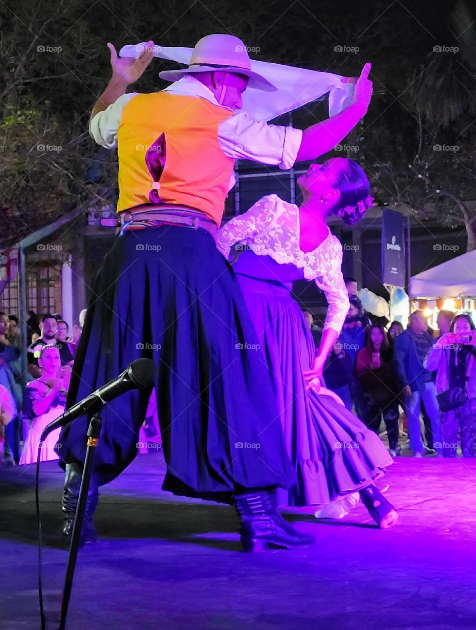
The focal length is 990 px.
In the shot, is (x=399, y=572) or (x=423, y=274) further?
(x=423, y=274)

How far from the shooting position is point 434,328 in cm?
1142

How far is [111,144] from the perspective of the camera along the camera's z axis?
3.76 metres

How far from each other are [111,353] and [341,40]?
8126mm

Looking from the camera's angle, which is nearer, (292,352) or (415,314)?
(292,352)

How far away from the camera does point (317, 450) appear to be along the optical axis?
3928mm

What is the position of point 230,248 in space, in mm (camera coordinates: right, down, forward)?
(-31, -265, 3969)

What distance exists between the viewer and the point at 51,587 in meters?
2.99

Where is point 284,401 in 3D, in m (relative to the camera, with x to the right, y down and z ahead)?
(0.19, 0.34, 3.95)

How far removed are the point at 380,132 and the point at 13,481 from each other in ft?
24.3

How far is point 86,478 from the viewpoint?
2.19 m

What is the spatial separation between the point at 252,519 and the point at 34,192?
324 inches

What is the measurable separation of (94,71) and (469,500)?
748 centimetres

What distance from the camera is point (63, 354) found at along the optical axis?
8.02 meters

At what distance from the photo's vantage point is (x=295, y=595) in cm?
282

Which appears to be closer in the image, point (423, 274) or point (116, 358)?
point (116, 358)

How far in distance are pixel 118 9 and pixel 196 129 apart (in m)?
7.66

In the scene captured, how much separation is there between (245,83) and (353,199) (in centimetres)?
74

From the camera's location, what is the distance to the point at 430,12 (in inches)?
395

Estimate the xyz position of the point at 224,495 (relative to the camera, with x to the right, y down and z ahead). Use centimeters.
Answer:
(-5, 65, 355)

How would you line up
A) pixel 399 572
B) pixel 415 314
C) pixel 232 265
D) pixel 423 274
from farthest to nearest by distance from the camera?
pixel 423 274, pixel 415 314, pixel 232 265, pixel 399 572

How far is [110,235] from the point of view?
13.8 metres

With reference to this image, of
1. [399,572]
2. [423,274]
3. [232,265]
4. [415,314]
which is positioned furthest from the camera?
[423,274]
